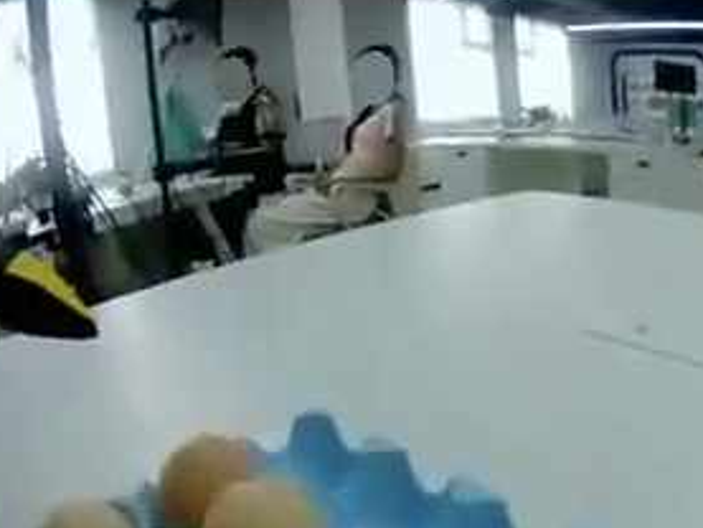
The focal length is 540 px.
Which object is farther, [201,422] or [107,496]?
[201,422]

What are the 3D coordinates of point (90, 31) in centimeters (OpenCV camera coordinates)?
(-219.4, -204.6, 383.0)

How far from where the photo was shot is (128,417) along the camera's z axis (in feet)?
1.02

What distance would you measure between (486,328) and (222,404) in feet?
0.66

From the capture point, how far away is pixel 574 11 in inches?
218.48

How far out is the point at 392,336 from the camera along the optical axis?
396mm

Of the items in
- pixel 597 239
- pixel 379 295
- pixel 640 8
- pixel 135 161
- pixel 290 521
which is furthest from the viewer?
pixel 640 8

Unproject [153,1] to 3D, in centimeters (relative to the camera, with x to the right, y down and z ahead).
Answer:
(-75.0, -102.8, 176.3)

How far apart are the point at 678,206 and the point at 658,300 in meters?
2.15

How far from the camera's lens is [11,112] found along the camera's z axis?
3.33m

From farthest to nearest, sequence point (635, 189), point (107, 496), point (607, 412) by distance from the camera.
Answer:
point (635, 189), point (607, 412), point (107, 496)

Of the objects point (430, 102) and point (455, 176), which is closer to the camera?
point (455, 176)

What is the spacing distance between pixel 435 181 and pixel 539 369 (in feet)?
10.58

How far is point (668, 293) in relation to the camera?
0.43 metres

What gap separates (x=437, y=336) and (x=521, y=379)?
0.297 ft

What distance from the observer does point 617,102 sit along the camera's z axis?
226.64 inches

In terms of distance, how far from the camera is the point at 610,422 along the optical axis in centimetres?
24.9

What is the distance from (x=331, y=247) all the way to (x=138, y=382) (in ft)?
1.26

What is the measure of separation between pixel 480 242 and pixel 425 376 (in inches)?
14.52

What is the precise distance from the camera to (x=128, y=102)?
4.16 meters

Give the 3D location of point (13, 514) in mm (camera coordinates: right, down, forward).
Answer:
(-183, 123, 218)

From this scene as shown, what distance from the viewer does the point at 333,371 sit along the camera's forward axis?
1.137 feet
